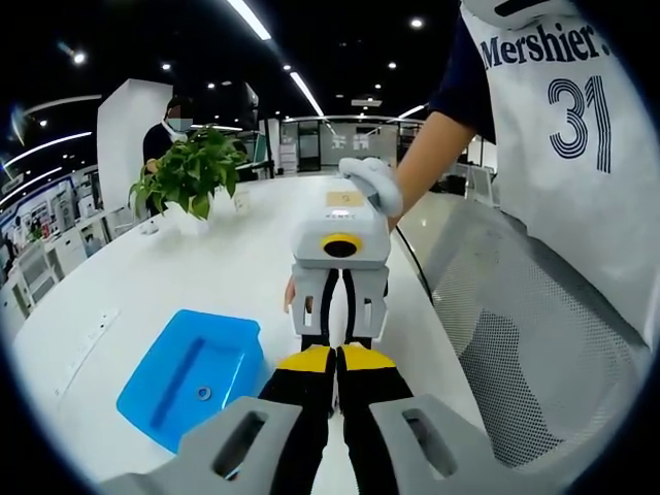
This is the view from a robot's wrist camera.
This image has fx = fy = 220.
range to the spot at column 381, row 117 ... 4775 mm
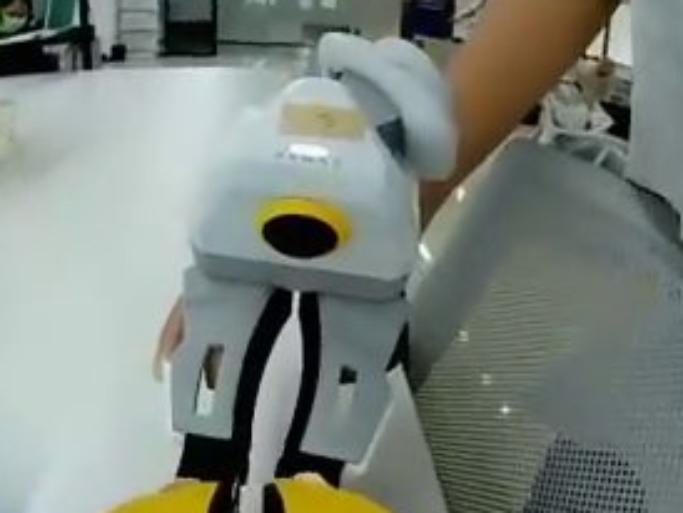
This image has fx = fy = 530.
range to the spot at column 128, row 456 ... 245 mm
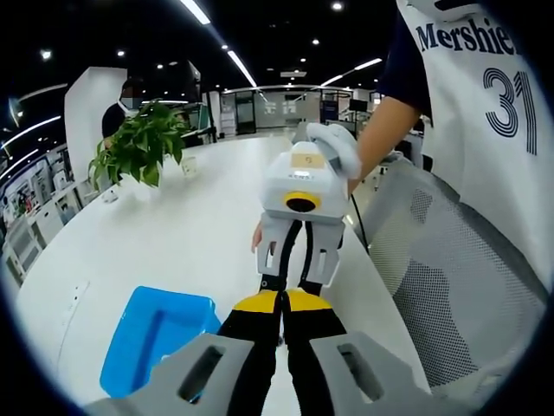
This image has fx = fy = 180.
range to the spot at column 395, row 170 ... 276 mm
